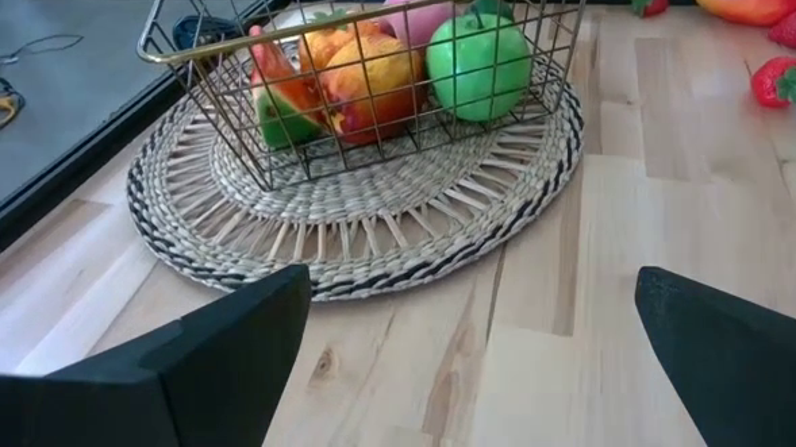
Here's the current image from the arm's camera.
| axial distance tip to the green apple at (457,56) (cm) | 23.5 |
| the small red strawberry at (781,80) forward separation from the jaw tips along the gripper's axis (cm) | 25.1 |
| pre-approach TCP alignment for the small red strawberry at (781,80) (cm) | right: 25.5; up: 3.5 |
